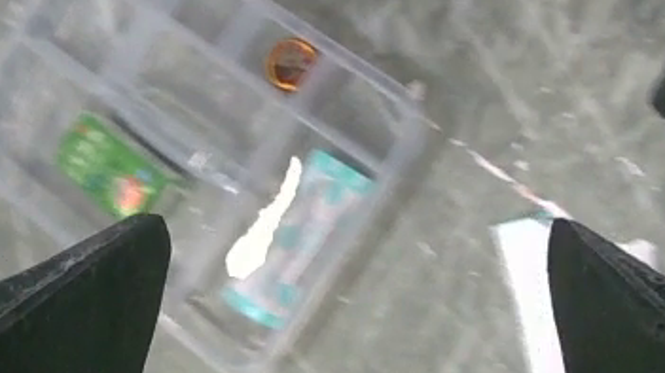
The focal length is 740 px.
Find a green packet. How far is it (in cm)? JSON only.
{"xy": [118, 173], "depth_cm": 35.8}
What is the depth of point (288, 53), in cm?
36.2
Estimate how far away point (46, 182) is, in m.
0.39
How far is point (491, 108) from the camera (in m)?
0.34
